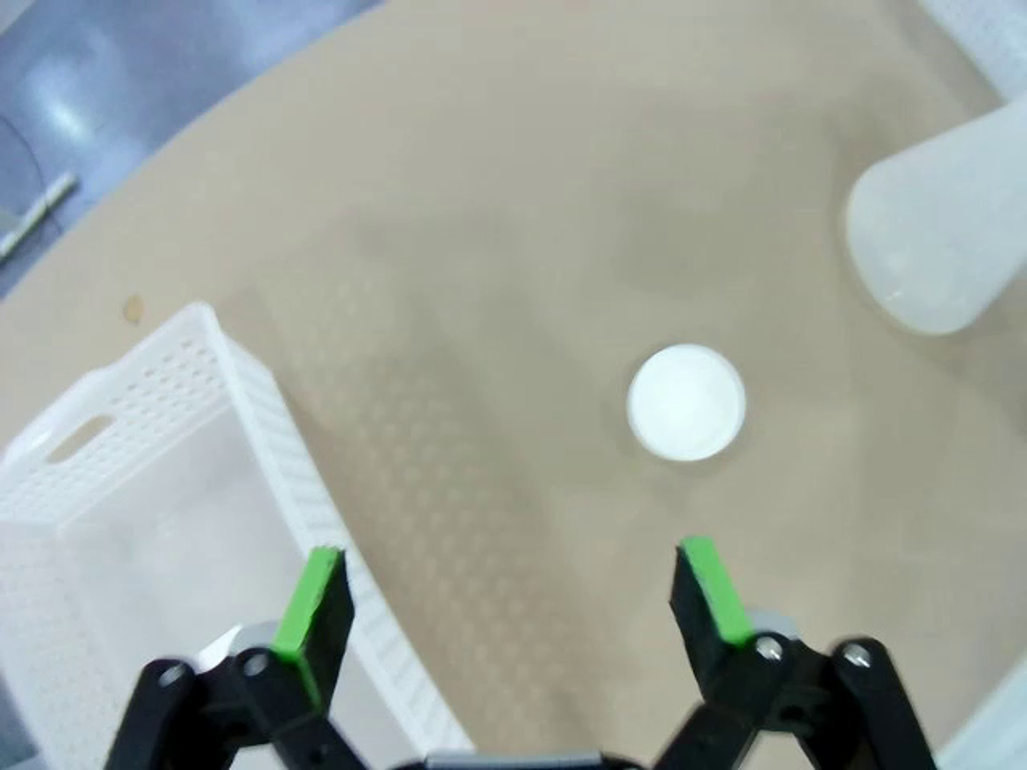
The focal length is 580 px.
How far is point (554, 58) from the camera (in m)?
0.303
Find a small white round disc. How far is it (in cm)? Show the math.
Pixel: (686, 393)
Opposite edges: (686, 345), (686, 459)
Apparent span = 459 - 345 = 114 px
True span ~ 5.4 cm
Distance from the camera = focal length * true span / apparent span = 580 * 5.4 / 114 = 27.5 cm
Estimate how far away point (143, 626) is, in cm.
26.1
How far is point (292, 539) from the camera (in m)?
0.264
